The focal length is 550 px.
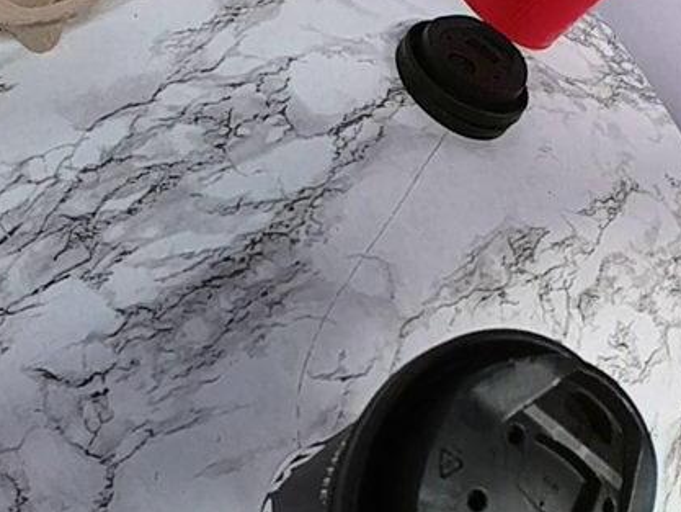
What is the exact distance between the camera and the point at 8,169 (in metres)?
0.206

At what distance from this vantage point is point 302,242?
250 millimetres

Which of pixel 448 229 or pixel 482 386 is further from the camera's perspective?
pixel 448 229

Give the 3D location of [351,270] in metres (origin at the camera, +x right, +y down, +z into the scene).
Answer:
(0.005, 0.007, 0.255)

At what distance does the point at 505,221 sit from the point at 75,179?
0.754ft

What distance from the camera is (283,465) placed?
0.674ft

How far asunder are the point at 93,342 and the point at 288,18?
21.5 cm

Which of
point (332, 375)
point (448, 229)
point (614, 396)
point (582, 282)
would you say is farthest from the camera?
point (582, 282)

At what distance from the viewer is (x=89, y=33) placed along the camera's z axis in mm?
248

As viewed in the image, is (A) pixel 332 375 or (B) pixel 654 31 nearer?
(A) pixel 332 375

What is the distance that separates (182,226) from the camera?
22.9 centimetres

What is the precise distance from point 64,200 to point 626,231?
359 millimetres

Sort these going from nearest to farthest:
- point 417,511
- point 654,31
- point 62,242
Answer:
point 417,511 < point 62,242 < point 654,31

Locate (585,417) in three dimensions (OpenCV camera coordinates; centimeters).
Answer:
(5.6, 3.7, 11.4)

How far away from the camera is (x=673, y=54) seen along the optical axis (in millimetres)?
520

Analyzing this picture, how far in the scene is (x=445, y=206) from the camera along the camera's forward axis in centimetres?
29.6

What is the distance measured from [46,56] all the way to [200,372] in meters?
0.171

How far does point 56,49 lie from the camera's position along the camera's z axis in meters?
0.237

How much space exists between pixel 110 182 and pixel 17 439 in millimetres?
112

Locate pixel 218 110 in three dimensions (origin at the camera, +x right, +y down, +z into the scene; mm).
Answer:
(-60, -72, 261)

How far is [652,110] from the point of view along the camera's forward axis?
1.553 ft

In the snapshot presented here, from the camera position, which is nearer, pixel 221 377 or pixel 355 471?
pixel 355 471

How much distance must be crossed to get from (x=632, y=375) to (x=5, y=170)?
36.3 centimetres
